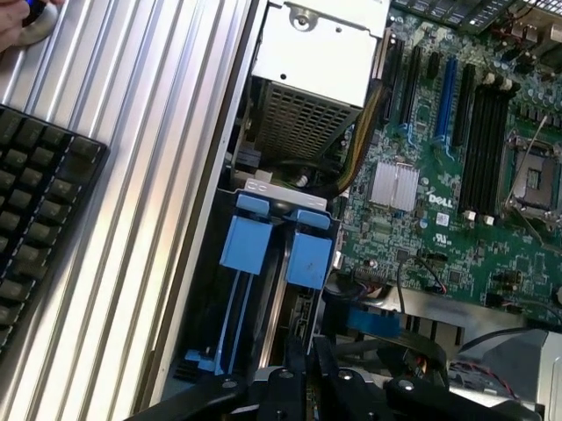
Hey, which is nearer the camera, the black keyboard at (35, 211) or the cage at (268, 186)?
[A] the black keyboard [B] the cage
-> [B] the cage
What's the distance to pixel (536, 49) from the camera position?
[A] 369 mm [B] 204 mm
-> [A] 369 mm
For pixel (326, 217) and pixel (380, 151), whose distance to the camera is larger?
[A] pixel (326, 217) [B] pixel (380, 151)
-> [B] pixel (380, 151)
